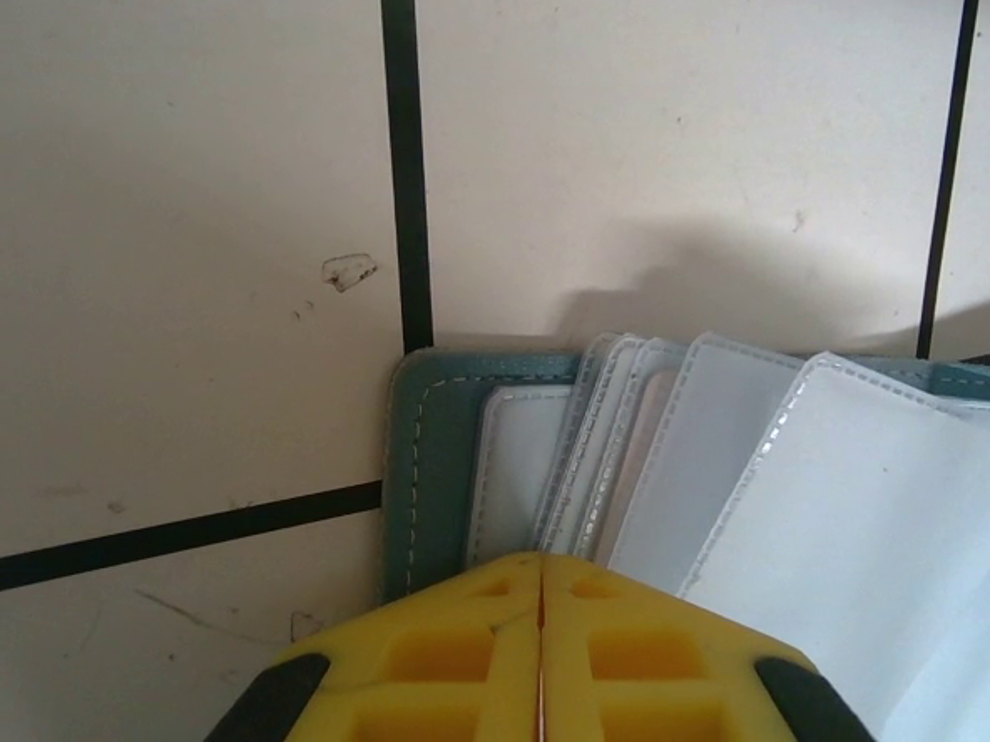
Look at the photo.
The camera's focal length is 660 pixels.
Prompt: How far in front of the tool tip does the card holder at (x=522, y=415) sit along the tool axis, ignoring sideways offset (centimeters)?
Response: 0.5 cm

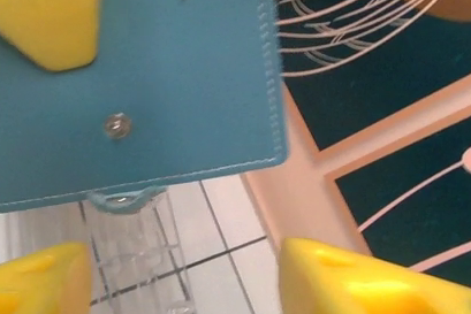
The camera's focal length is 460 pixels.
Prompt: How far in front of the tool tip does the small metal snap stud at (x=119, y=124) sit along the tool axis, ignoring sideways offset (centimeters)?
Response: 5.2 cm

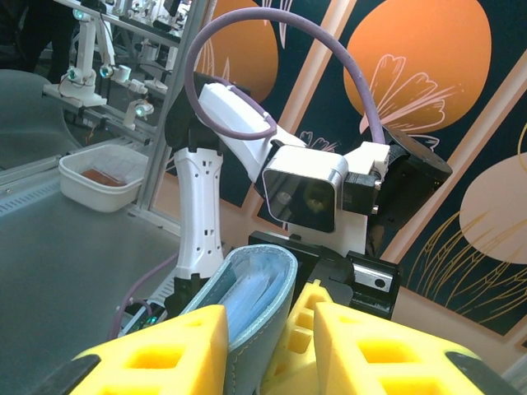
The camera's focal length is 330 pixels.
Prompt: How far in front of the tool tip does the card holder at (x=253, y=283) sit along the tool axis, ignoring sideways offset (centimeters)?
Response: 2.9 cm

